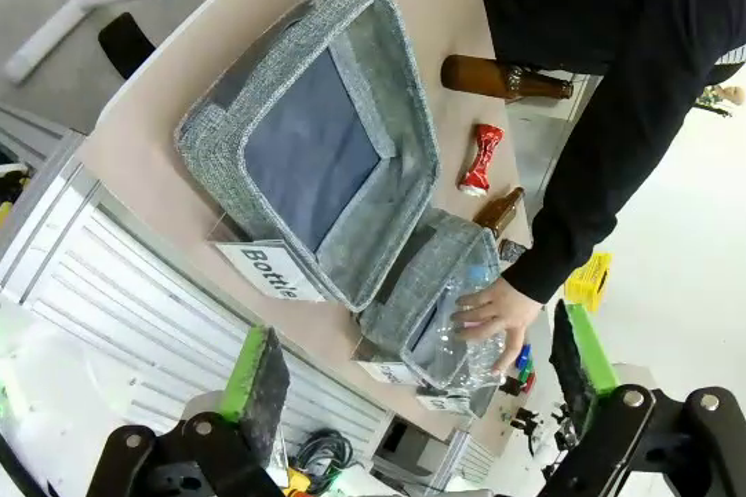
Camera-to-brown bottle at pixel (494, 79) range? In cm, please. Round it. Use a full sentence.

In camera coordinates, the brown bottle at pixel (494, 79) has a depth of 68 centimetres.

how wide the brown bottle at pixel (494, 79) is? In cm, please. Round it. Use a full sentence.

Edge to edge, the brown bottle at pixel (494, 79) spans 5 centimetres.

